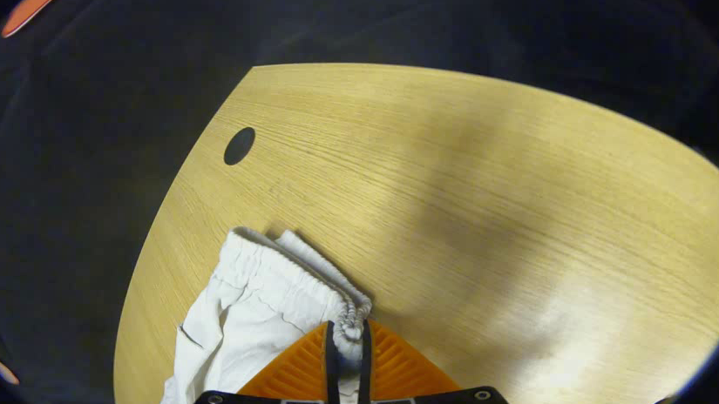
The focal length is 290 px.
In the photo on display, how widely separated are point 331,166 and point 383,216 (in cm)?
7.7

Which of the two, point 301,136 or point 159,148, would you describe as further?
point 159,148

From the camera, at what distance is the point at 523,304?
0.132 metres

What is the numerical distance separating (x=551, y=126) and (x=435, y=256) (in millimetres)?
140

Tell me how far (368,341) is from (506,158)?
15.8 cm

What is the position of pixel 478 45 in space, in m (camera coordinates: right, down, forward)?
(0.260, -0.377, 0.468)

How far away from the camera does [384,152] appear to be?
0.736 feet

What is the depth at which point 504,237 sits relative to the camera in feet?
0.511

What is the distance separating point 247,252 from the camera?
0.192m

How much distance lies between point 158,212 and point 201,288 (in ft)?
0.777

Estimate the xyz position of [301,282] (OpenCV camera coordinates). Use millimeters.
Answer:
(-37, 60, 172)

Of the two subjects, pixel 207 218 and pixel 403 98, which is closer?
pixel 403 98

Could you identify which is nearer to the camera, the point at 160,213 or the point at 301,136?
the point at 301,136

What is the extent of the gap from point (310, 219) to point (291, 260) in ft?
0.183

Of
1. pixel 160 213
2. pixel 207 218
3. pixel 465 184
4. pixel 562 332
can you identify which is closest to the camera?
pixel 562 332

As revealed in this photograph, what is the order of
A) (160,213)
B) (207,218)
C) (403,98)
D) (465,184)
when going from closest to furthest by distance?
1. (465,184)
2. (403,98)
3. (207,218)
4. (160,213)

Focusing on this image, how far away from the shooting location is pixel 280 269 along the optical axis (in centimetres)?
18.2

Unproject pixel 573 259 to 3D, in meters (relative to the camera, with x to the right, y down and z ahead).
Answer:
(0.129, 0.037, 0.127)

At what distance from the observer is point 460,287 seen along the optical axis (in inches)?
6.12

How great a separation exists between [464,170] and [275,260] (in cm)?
15.1

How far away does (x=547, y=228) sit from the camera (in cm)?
14.3

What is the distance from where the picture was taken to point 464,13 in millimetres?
415

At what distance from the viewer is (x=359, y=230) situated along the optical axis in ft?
0.672
